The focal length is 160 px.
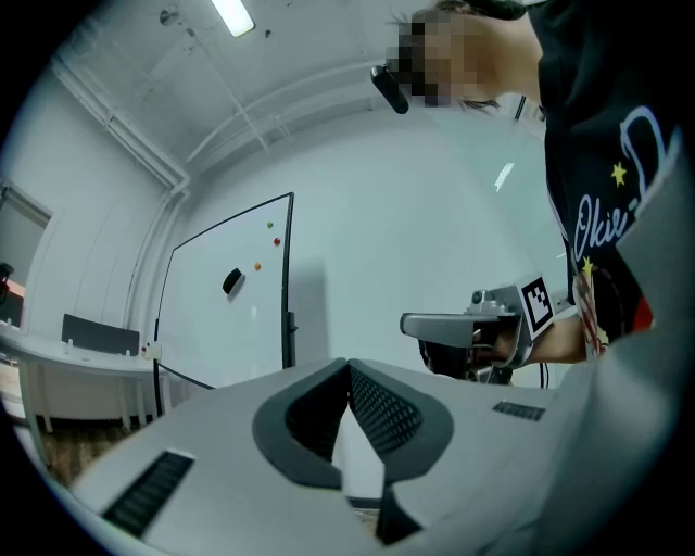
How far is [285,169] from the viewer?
1.366 meters

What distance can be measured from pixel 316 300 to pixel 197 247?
84.7 cm

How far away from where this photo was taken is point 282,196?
0.719m

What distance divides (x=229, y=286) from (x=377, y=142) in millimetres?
1566

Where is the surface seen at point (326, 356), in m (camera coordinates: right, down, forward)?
(-0.099, 0.402, 0.762)

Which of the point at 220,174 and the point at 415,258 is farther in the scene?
the point at 220,174

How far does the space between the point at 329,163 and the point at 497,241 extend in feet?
4.477

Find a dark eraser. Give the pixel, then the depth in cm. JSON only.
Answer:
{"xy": [231, 282], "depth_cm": 58.9}

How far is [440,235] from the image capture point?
824 mm

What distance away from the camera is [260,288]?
1.909 feet

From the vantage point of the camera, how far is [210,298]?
0.646m

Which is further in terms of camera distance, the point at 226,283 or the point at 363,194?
the point at 363,194

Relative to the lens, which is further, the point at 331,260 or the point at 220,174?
the point at 220,174

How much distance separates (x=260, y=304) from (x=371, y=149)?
1.449 m

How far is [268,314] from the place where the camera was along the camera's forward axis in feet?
1.768

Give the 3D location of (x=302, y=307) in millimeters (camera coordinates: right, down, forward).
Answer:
(-239, 174, 869)

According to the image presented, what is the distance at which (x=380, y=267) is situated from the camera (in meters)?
0.846

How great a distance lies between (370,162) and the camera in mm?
1128
